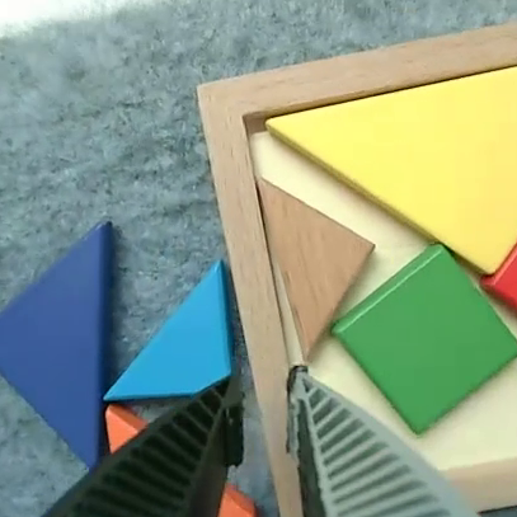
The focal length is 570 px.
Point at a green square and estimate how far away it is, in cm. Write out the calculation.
Location: (426, 335)
Endpoints: (374, 381), (482, 293)
Apparent span = √((482 − 374)² + (381 − 293)²) = 139 px
True span ≈ 3.5 cm
Depth = focal length × true span ÷ apparent span = 570 × 3.5 ÷ 139 = 14.4 cm
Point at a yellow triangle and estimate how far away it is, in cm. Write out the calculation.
Location: (465, 158)
Endpoints: (459, 79), (498, 266)
Apparent span = √((498 − 459)² + (266 − 79)²) = 191 px
True span ≈ 4.7 cm
Depth = focal length × true span ÷ apparent span = 570 × 4.7 ÷ 191 = 14.0 cm
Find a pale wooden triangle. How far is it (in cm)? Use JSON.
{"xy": [320, 257], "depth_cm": 14.6}
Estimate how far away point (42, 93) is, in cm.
15.2
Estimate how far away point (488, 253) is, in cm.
14.3
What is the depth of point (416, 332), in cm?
14.6
